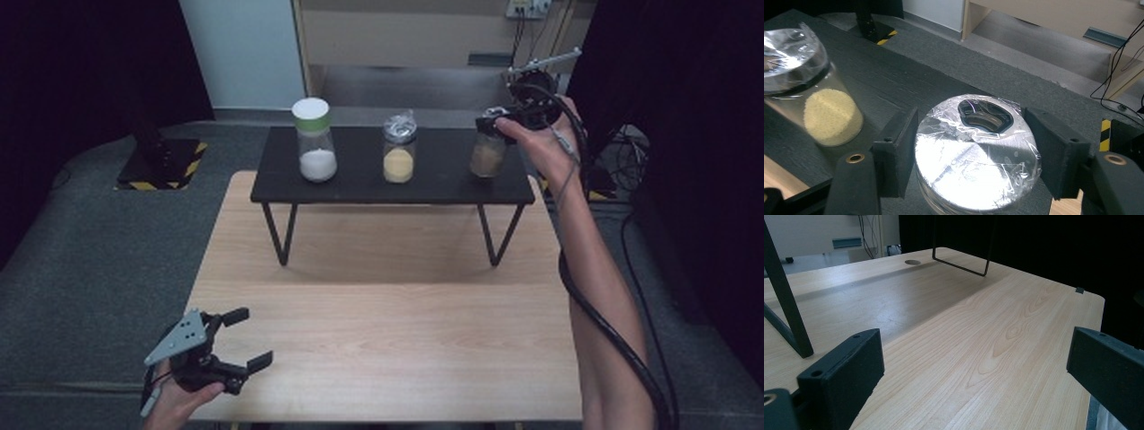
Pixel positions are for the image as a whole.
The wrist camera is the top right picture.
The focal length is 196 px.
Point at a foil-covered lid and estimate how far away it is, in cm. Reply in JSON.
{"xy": [975, 161], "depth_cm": 7.7}
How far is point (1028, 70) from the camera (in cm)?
170.1
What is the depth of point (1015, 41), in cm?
192.2
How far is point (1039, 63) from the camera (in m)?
1.76
